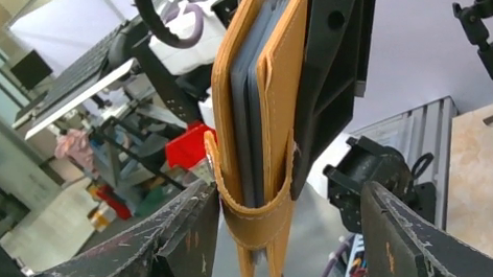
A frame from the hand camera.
my fingertips and the card holder at (x=257, y=224): how far apart (inches)?
=> 0.6
